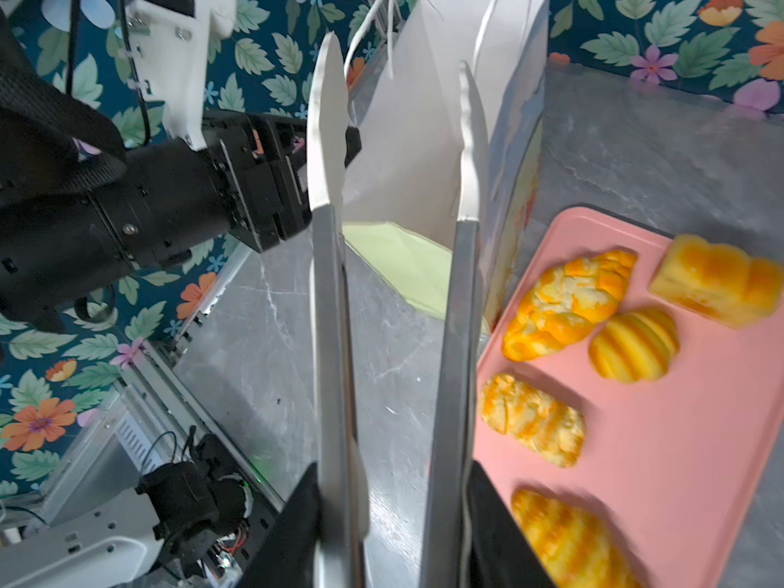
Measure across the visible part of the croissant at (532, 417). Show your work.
Physical size ≈ 5.6 cm
Endpoints: (519, 442), (546, 394)
Size in pixels = √((546 - 519)² + (442 - 394)²) = 55 px
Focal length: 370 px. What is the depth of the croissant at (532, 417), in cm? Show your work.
Depth = focal length · physical size / size in pixels = 370 · 5.6 / 55 = 37.7 cm
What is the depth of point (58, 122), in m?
0.14
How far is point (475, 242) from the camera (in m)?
0.10
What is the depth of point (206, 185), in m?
0.20
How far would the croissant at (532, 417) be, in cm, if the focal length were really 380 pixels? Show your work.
Depth = focal length · physical size / size in pixels = 380 · 5.6 / 55 = 38.7 cm
